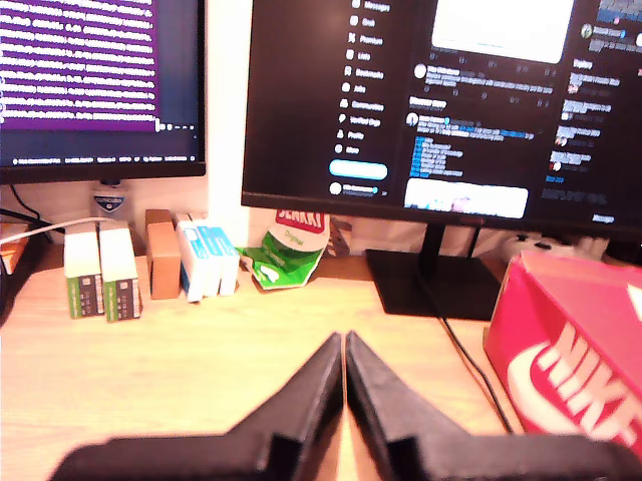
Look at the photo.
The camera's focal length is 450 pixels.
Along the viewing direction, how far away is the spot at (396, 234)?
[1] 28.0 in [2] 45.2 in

1

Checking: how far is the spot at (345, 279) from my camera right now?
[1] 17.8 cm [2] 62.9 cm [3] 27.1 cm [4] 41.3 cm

2

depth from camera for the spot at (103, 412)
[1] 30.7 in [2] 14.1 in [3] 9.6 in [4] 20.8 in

2

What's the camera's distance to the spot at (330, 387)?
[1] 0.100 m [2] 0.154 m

1

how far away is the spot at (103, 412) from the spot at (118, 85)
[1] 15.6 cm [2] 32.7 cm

2

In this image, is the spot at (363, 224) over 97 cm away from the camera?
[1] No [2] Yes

1

